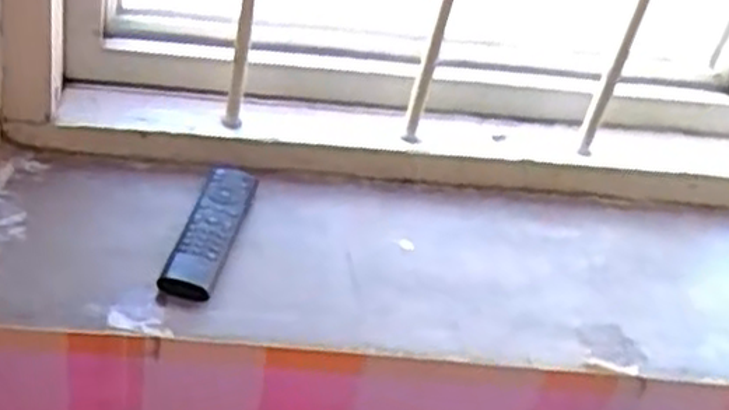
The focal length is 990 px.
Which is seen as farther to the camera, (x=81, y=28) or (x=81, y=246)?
(x=81, y=28)

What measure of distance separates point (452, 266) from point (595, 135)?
19.7 centimetres

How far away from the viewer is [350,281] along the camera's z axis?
81.9 cm

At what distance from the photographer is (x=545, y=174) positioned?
0.94m

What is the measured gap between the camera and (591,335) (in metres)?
0.82

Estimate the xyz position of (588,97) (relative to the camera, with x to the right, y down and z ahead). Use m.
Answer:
(0.193, -0.094, 0.923)

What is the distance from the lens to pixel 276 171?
91.4cm

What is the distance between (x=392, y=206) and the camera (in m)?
0.90

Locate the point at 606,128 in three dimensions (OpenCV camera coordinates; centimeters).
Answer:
(21.4, -6.9, 94.7)

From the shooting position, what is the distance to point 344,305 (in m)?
0.80

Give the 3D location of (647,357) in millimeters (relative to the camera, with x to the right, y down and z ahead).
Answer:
(214, 119, 806)

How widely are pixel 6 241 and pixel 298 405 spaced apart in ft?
0.92

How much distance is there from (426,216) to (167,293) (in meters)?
0.25

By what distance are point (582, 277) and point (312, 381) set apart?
254 millimetres

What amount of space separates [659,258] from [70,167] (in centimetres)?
52.9

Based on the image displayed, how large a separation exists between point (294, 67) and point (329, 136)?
0.08 meters

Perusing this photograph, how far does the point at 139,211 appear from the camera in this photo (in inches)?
33.16

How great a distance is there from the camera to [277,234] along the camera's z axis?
33.42 inches

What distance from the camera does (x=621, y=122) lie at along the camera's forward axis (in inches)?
37.41

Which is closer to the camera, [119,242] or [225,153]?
[119,242]

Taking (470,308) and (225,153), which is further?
(225,153)
